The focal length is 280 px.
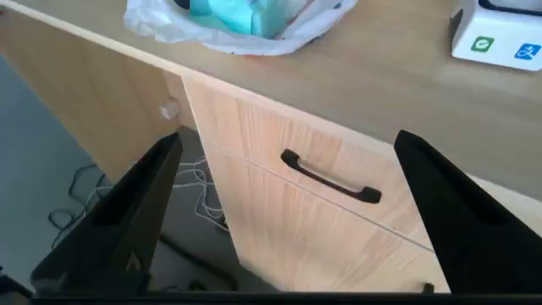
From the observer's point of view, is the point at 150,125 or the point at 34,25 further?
the point at 150,125

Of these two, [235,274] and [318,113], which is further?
[235,274]

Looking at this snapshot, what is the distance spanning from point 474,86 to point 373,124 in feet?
0.42

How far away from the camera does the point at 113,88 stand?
112.9 centimetres

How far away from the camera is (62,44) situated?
2.961 feet

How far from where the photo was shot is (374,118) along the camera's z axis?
0.27 meters

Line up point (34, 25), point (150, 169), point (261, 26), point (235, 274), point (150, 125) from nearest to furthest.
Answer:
point (150, 169) < point (261, 26) < point (34, 25) < point (235, 274) < point (150, 125)

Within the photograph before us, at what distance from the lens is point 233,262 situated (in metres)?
1.11

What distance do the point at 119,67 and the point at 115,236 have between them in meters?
1.24

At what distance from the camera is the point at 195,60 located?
0.32 meters

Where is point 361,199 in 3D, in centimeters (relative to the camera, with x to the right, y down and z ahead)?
(11.2, 5.6, 34.1)

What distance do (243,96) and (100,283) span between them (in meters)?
0.27

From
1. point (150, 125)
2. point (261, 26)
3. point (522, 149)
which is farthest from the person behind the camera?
point (150, 125)

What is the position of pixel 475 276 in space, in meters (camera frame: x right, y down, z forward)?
(0.058, 0.035, 0.078)

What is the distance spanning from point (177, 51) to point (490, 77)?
353mm

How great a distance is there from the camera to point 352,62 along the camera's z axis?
1.019 ft

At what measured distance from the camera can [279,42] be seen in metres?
0.31

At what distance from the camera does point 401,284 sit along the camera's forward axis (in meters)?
0.51

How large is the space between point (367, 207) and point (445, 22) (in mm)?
257

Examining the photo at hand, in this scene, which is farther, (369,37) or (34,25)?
(34,25)

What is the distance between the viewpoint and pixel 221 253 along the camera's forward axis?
1.13m

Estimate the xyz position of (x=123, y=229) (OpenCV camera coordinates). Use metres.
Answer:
(-0.038, 0.020, 0.072)

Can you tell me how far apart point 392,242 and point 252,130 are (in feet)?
0.86
